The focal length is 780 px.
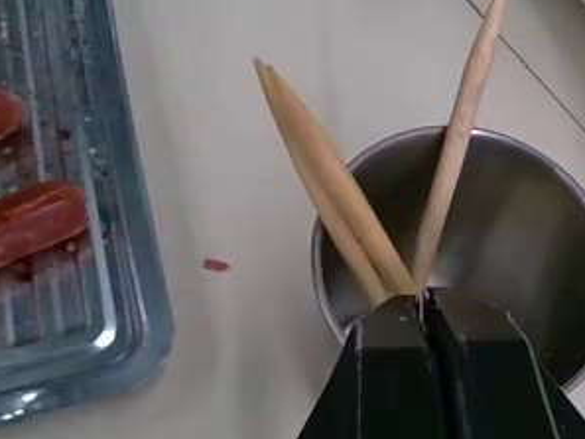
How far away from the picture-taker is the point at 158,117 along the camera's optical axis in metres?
0.262

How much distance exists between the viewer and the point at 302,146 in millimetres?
136

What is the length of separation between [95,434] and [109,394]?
0.035 ft

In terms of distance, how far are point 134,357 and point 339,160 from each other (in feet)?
0.351

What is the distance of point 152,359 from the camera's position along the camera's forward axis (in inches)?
8.43

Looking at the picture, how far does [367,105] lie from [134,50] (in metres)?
0.081

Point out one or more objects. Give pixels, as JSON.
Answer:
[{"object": "wooden skewer", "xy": [463, 134]}]

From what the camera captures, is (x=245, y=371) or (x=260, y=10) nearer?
(x=245, y=371)

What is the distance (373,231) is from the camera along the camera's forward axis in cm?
12.5

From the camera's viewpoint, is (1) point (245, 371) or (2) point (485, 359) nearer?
(2) point (485, 359)

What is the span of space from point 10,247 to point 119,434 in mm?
58

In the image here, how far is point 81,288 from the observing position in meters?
0.224

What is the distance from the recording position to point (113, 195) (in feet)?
0.782

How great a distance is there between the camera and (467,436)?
6.5 centimetres

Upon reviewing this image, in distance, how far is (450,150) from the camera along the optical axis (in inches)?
5.72

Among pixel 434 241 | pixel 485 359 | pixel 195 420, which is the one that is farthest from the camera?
pixel 195 420

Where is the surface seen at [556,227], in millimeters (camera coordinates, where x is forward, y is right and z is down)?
(189, 66, 2)

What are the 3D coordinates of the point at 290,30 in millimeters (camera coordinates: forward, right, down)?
(287, 0, -68)
